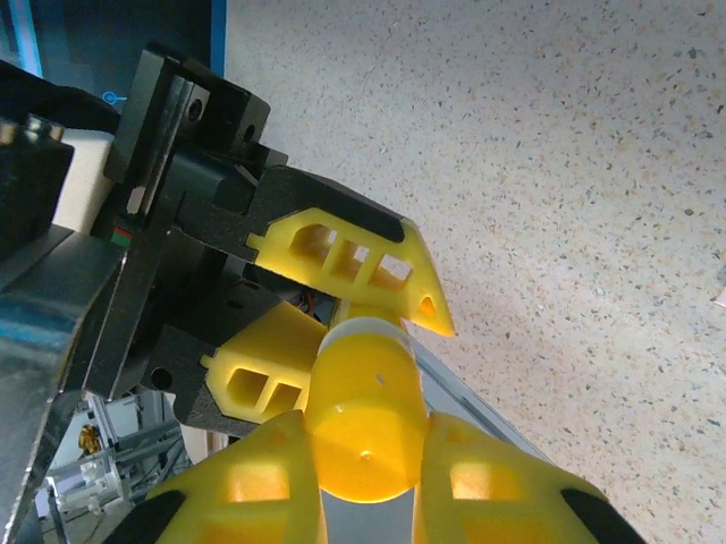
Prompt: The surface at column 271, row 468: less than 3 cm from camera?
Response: No

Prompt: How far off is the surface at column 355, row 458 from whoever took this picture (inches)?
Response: 3.2

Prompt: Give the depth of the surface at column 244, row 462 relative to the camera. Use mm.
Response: 71

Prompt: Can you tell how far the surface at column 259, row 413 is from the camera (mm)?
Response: 124

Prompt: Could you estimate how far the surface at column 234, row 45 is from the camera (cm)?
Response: 55.0

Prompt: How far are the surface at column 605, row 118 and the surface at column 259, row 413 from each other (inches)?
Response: 9.3

